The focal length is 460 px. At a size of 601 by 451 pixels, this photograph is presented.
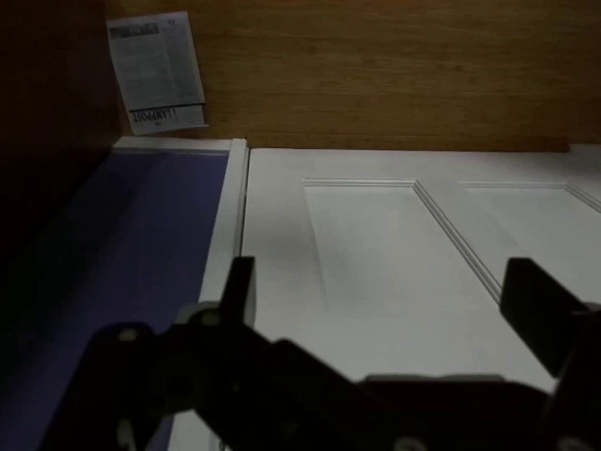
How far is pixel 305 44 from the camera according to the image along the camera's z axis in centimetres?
120.5

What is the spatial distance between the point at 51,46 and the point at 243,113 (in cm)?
53.0

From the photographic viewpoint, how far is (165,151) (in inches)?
48.43

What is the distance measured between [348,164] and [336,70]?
0.845 ft

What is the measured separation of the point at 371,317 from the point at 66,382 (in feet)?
1.292

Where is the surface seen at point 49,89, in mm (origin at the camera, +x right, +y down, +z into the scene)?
(-464, -250, 838)

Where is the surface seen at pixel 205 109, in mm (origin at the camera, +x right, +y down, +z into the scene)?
(-264, -319, 1265)

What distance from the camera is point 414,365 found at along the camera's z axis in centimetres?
56.5

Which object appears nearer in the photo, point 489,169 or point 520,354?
point 520,354

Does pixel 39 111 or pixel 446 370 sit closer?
pixel 446 370

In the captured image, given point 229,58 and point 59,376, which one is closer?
point 59,376

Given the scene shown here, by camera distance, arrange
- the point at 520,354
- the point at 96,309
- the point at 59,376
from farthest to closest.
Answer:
the point at 96,309 > the point at 520,354 > the point at 59,376

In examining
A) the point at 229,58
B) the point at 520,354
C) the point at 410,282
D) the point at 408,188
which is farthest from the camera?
the point at 229,58

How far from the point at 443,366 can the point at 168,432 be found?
1.073 feet

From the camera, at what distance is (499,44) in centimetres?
124.6

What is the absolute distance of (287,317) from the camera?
0.637 metres

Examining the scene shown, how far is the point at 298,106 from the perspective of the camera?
1.280 m

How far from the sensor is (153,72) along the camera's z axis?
47.50 inches

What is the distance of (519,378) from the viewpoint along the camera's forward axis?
21.71 inches

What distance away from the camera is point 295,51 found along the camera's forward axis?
1212 mm

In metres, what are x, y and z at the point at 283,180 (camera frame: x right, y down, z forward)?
(-0.042, -0.108, 1.109)

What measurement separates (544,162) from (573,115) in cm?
18.5

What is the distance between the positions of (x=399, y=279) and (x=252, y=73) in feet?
2.454
